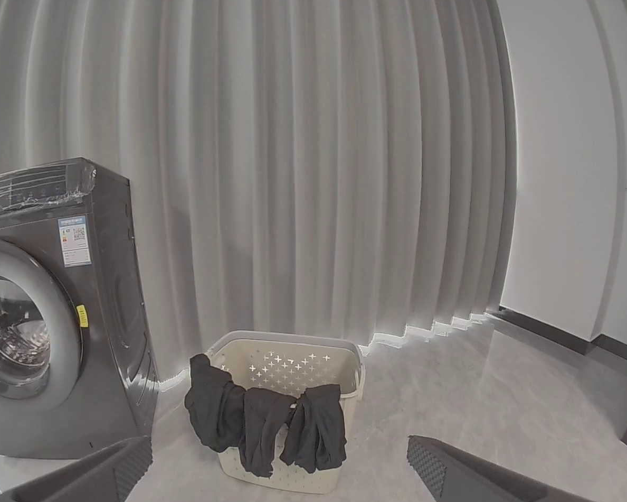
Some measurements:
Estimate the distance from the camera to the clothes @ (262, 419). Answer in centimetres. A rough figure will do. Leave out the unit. 45
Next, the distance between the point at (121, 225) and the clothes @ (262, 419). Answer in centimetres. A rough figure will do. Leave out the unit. 71
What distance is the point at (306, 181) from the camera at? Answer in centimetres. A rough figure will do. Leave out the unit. 112
